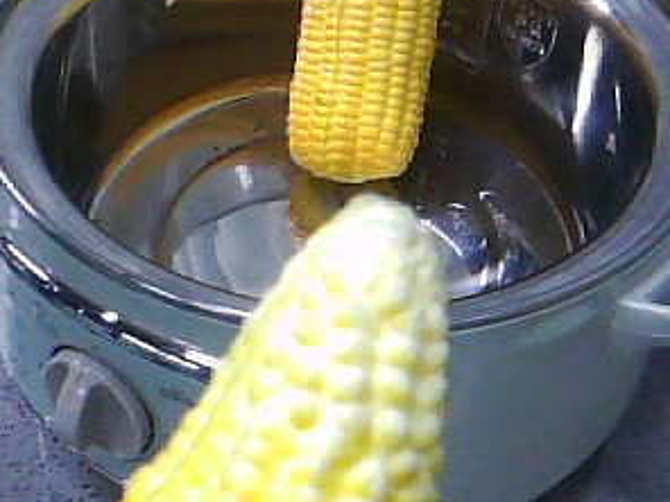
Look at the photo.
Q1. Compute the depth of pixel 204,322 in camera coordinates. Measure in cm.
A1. Roughly 29.3 centimeters from the viewpoint.

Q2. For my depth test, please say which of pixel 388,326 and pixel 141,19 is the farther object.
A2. It's pixel 141,19.

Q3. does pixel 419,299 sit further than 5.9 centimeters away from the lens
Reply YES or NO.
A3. YES

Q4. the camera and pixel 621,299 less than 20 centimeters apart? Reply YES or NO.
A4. NO

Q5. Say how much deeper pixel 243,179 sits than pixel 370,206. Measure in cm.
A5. Pixel 243,179 is farther by 34.7 centimeters.

